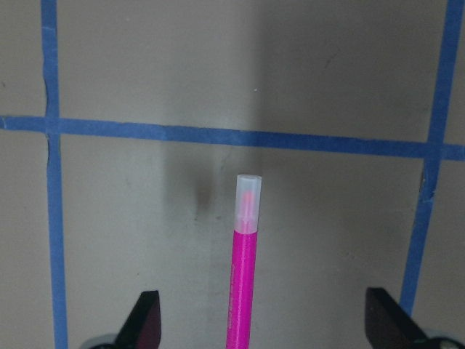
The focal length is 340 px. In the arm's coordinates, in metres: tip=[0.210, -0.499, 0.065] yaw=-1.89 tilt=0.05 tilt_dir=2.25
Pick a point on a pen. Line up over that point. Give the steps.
Pen: pixel (243, 276)
Where the gripper would land: (256, 249)
Offset right in the image ≈ -0.009 m
Offset up in the image ≈ -0.017 m
Image right, in the arm's axes = (cos(yaw), sin(yaw)) = (cos(-1.89), sin(-1.89)) = (-0.314, -0.949)
Image up, in the arm's axes = (-sin(yaw), cos(yaw)) = (0.949, -0.314)
Move = offset right · image right + offset up · image up = -0.009 · (-0.314, -0.949) + (-0.017) · (0.949, -0.314) = (-0.013, 0.014) m
Target = tip + move = (0.210, -0.499) + (-0.013, 0.014) = (0.197, -0.485) m
Distance to move = √((-0.013)² + 0.014²) = 0.019 m
Lined up already (within 0.02 m)? 0.019 < 0.02, so yes
